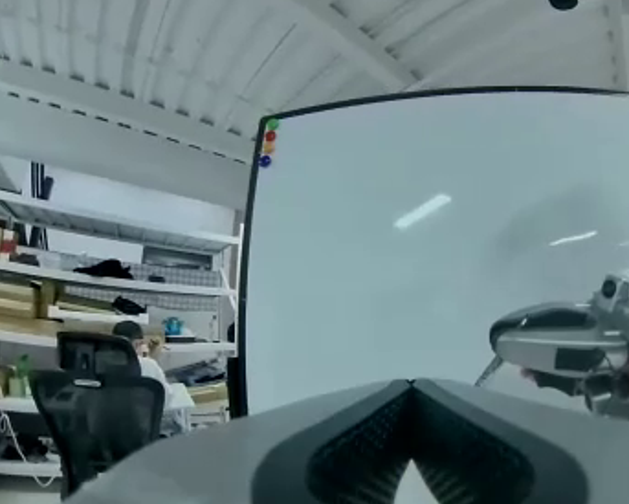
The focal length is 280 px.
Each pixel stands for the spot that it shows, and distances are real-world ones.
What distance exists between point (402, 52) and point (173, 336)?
248.5 centimetres

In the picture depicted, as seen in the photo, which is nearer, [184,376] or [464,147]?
[464,147]

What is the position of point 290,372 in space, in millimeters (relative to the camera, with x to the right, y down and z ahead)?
(-52, 229, 520)

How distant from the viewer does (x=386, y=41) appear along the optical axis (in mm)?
1430

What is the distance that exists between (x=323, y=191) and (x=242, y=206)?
9.055 ft

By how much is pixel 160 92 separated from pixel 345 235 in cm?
235.2

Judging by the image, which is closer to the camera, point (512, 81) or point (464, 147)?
point (464, 147)

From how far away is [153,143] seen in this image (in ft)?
8.41

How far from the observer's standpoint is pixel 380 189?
51.6cm

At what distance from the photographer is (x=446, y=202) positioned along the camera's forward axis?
0.46 m

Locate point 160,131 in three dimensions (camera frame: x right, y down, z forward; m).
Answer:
(-1.361, -0.993, 2.247)

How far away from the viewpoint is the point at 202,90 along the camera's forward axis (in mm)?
2010

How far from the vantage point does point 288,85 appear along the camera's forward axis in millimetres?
1904

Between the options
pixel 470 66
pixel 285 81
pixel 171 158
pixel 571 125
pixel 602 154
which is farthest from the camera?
pixel 171 158

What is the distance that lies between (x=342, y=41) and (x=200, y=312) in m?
2.43

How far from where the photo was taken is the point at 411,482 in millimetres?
387

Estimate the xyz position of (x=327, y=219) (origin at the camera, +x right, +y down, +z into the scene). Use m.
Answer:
(0.024, -0.065, 0.549)

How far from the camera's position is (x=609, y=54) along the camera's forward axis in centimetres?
92.0

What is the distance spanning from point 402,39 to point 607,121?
149.4 centimetres

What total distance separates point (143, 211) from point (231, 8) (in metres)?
3.49

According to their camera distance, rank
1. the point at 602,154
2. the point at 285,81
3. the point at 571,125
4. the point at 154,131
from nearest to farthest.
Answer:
the point at 602,154 → the point at 571,125 → the point at 285,81 → the point at 154,131

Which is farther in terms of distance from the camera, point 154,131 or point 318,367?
point 154,131

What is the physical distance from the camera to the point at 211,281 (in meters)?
2.58
